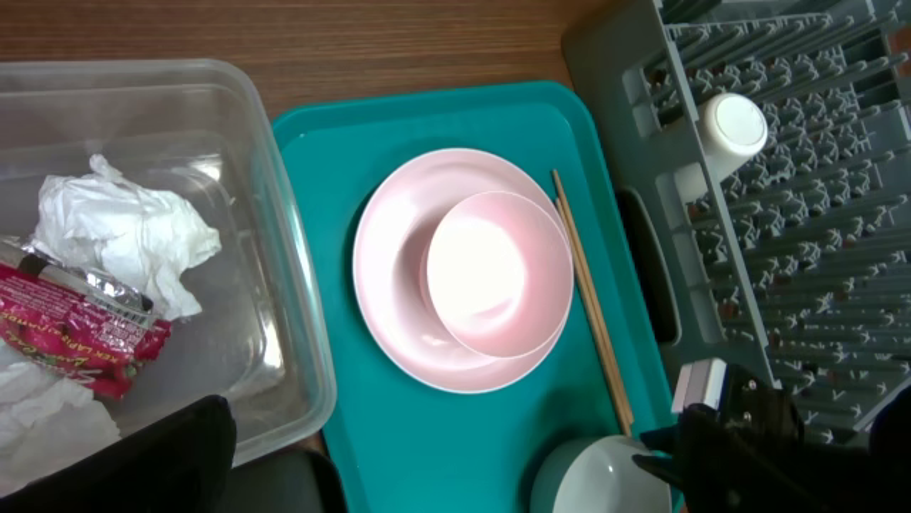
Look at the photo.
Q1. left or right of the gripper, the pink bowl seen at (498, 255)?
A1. Right

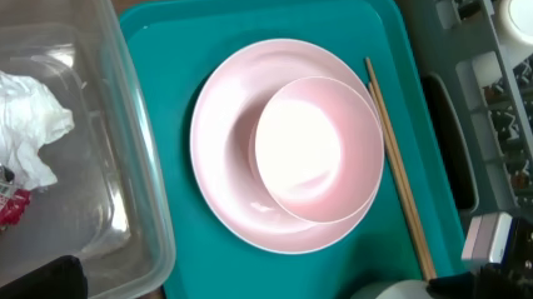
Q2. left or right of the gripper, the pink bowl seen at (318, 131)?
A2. Right

